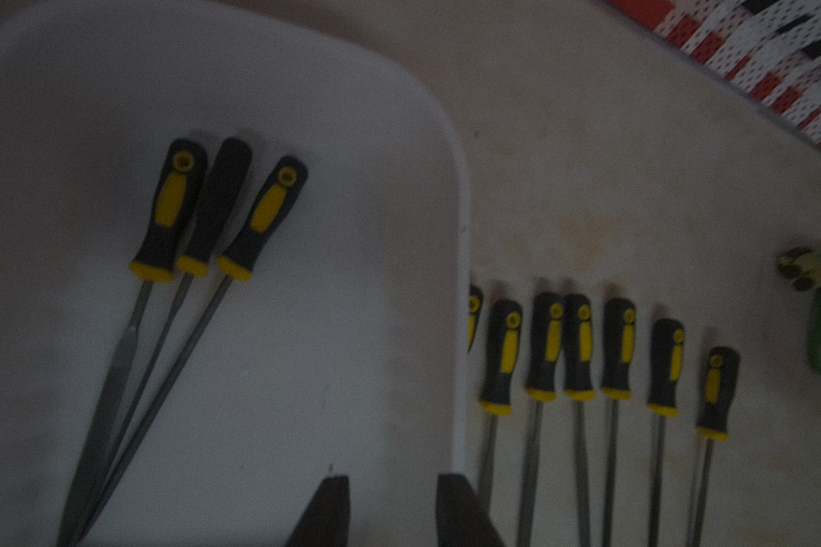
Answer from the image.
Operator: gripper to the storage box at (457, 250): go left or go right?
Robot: right
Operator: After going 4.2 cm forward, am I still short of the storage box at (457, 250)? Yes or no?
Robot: yes
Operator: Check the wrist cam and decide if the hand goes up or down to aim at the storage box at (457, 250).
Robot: up
